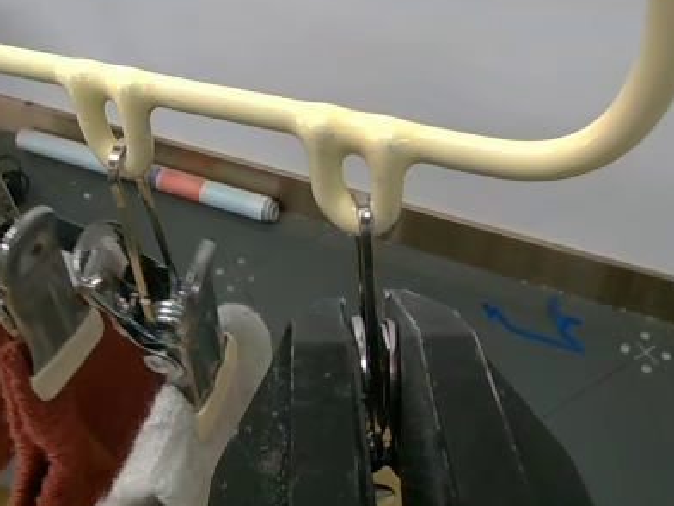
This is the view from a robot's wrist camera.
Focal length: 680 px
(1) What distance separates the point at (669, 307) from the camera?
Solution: 108.4 cm.
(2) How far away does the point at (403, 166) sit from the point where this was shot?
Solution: 10.3 cm.
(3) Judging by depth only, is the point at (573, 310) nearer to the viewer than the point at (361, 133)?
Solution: No.
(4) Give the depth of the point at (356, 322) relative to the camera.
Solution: 9.3 cm.
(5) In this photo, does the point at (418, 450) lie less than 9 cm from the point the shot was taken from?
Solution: Yes.
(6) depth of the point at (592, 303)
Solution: 113.1 cm.
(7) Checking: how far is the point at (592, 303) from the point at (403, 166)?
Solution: 111.3 cm.
